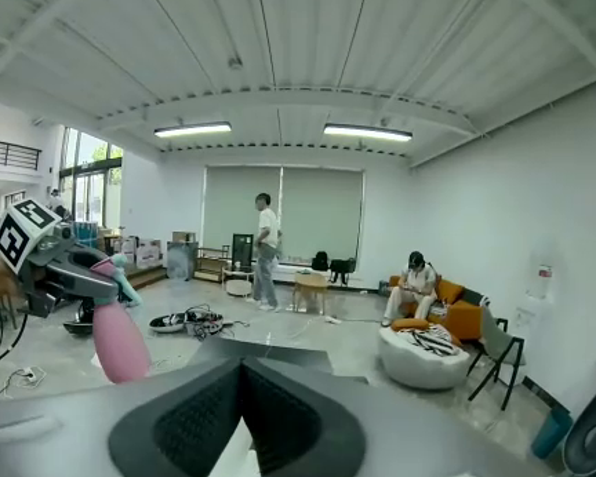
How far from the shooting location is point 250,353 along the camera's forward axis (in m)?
0.710

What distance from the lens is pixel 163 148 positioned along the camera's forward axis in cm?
420.3

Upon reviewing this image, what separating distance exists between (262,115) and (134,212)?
434.5 cm

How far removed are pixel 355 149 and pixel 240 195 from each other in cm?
283.3

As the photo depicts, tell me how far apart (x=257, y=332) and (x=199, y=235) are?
10.808ft

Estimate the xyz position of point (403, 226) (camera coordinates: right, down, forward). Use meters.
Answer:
(2.460, -0.285, 4.869)

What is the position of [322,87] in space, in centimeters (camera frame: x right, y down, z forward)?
(39.0, -187.9, 239.7)

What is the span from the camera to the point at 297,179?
4.863 m

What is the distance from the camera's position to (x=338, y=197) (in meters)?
4.925

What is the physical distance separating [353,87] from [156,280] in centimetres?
482.9

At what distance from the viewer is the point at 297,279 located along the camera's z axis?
139.85 inches

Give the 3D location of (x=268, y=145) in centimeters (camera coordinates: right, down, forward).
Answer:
(-59.9, -212.6, 455.3)

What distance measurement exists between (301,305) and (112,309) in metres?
3.615

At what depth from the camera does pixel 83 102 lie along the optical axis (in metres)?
1.698

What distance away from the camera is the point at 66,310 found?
162.0 cm

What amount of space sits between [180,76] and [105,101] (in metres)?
1.305

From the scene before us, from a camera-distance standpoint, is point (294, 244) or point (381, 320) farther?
point (294, 244)

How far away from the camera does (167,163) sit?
4.536 m

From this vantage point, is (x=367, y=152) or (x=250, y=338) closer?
(x=250, y=338)

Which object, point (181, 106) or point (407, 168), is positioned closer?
point (181, 106)

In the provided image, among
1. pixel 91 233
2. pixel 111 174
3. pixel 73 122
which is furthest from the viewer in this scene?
pixel 111 174

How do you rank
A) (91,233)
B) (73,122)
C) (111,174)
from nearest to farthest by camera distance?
1. (73,122)
2. (91,233)
3. (111,174)

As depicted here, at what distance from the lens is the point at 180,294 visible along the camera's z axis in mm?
3222
